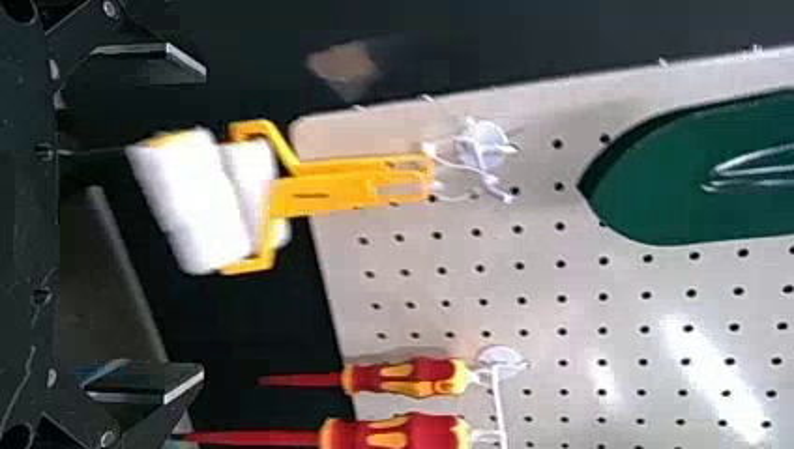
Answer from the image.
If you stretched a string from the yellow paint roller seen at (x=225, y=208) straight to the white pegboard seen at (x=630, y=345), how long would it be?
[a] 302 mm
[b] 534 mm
a
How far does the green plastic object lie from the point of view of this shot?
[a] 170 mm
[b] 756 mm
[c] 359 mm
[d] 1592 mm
a
